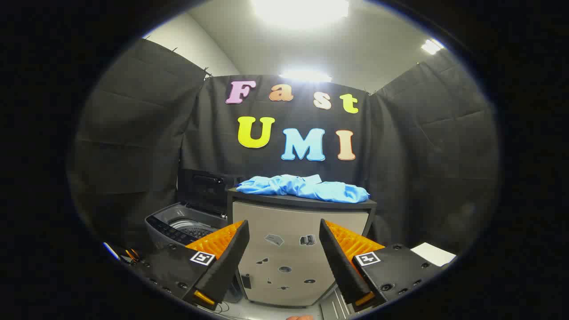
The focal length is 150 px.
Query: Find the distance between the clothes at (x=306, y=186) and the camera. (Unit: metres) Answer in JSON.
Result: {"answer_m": 0.385}
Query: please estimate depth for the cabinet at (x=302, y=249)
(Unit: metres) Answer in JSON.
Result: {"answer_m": 0.344}
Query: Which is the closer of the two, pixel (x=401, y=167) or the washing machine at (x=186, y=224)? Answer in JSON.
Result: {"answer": "washing machine at (x=186, y=224)"}
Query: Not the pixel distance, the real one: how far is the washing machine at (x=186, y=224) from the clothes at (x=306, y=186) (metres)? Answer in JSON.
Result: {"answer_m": 0.668}
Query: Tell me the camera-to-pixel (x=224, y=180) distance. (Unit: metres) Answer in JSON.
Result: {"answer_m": 0.616}
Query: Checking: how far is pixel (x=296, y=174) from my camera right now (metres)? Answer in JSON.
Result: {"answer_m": 1.168}
